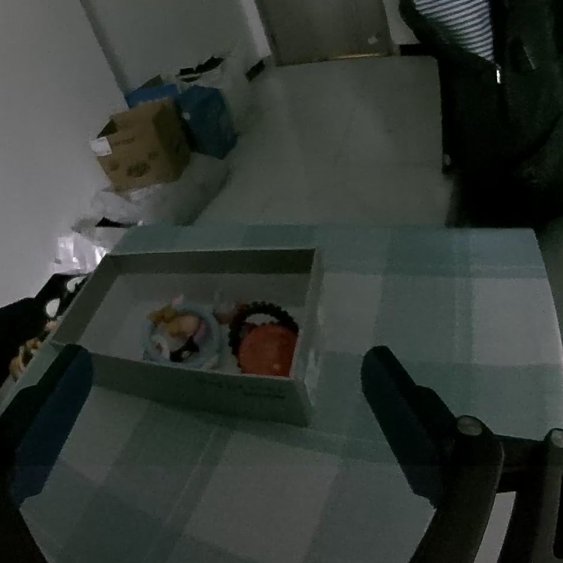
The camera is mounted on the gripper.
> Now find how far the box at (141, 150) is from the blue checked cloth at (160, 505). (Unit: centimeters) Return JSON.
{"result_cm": 103.0}
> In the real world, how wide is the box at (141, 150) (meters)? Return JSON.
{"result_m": 0.292}
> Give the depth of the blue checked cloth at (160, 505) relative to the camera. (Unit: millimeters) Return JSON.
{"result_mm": 178}
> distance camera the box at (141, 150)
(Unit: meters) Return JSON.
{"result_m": 1.075}
